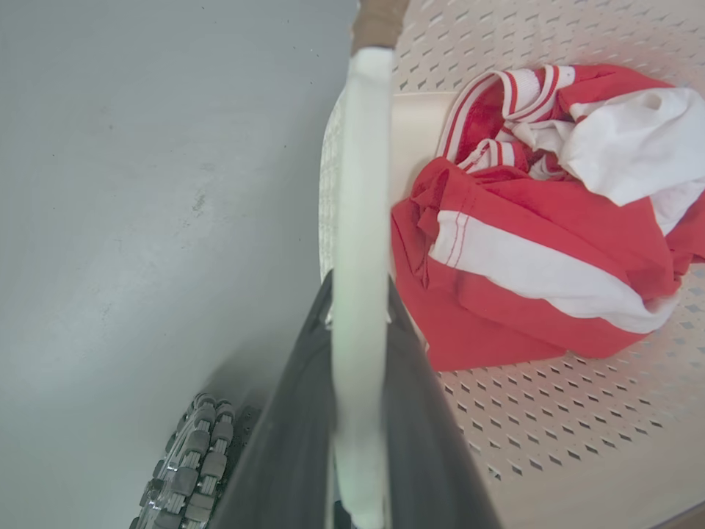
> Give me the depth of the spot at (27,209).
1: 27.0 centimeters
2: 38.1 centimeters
2
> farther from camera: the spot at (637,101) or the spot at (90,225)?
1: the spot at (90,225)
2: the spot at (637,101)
1
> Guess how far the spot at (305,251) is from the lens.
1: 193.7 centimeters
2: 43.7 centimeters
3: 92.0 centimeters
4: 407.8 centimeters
2
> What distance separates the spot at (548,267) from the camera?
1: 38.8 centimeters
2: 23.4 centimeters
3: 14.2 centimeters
2
